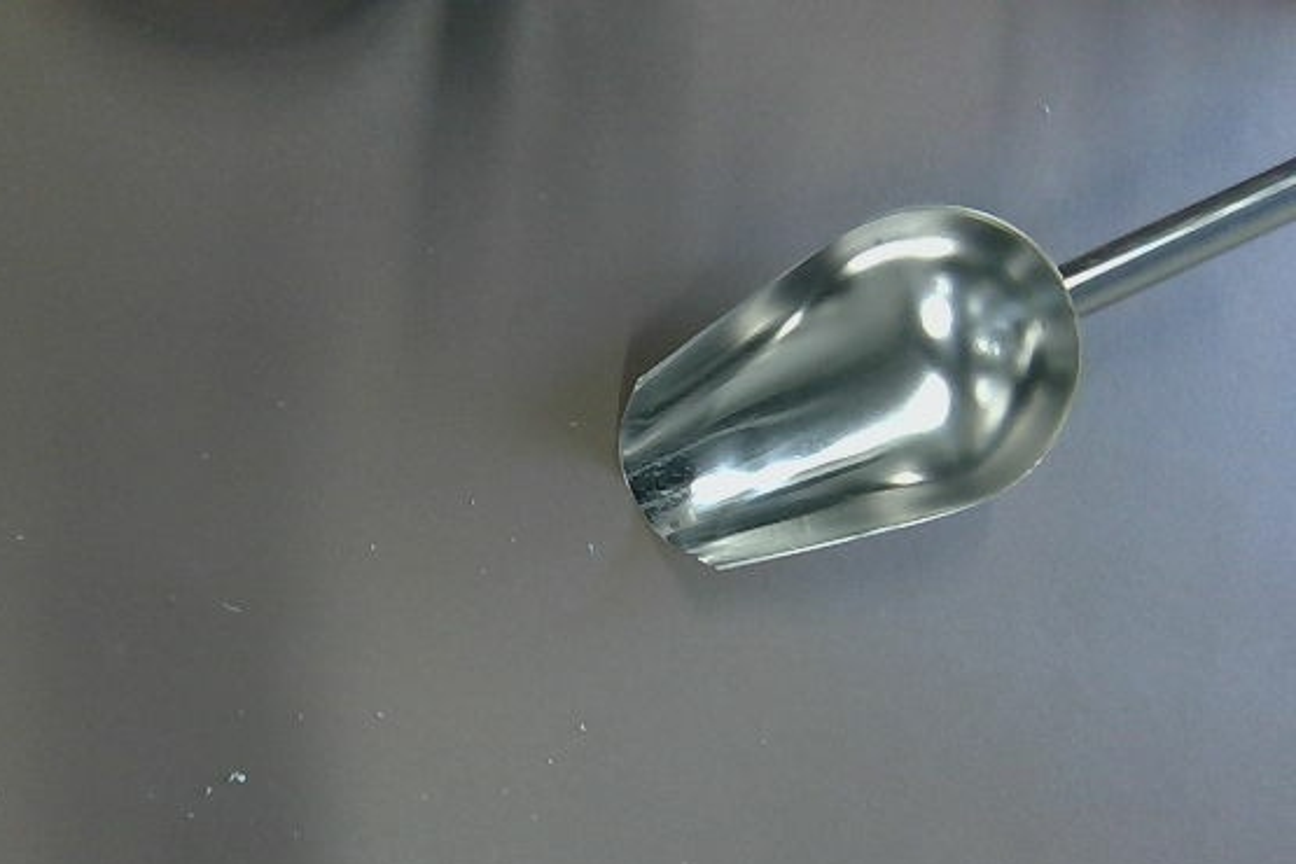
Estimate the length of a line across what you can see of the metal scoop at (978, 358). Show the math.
True span ≈ 9.3 cm
Endpoints: (905, 211), (1032, 466)
Apparent span = √((1032 - 905)² + (466 - 211)²) = 285 px
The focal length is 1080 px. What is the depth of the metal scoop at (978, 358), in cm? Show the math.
Depth = focal length × true span / apparent span = 1080 × 9.3 / 285 = 35.2 cm
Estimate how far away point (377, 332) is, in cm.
36.7
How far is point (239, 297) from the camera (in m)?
0.36
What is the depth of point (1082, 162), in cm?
38.8
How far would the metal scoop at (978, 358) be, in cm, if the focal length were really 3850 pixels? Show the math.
Depth = focal length × true span / apparent span = 3850 × 9.3 / 285 = 125.6 cm
